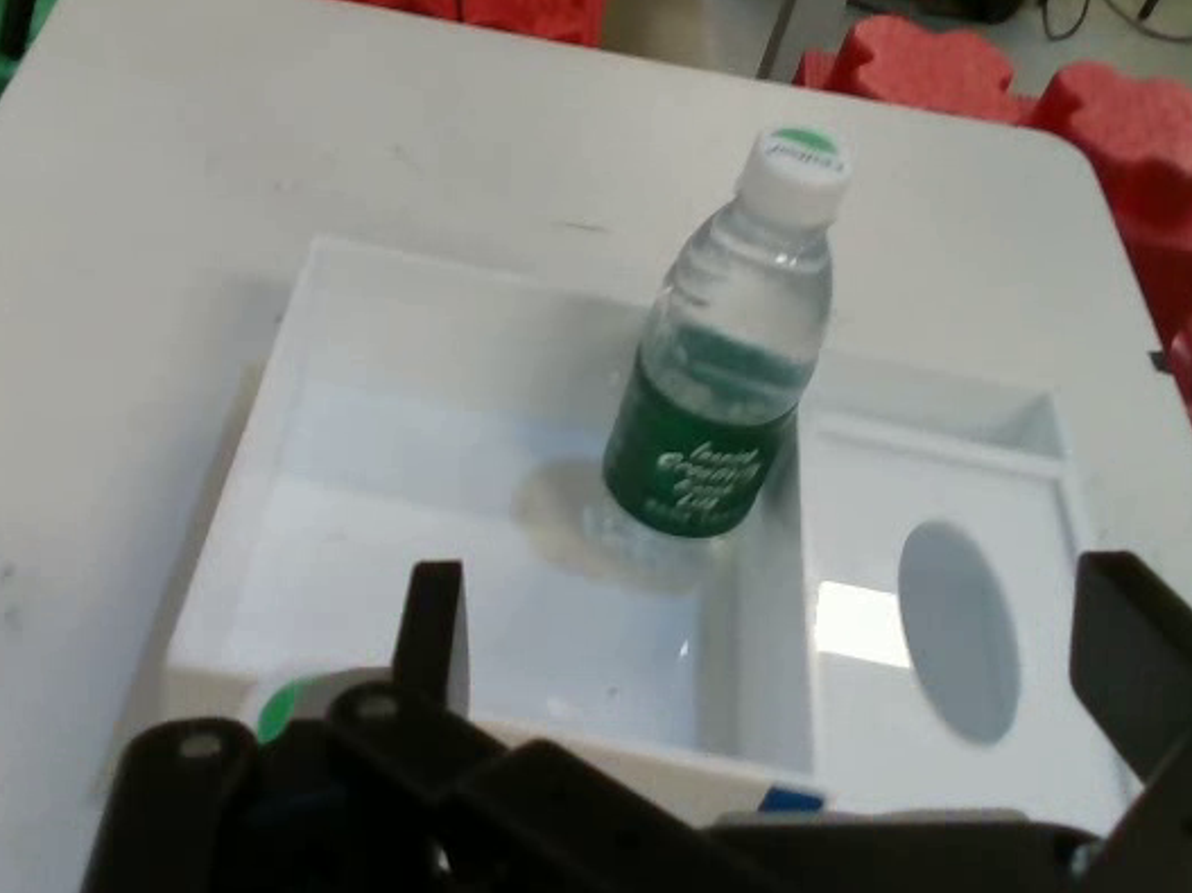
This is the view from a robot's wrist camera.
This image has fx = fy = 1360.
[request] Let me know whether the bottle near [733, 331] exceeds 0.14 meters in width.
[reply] No.
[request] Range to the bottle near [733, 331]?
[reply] About 449 millimeters.
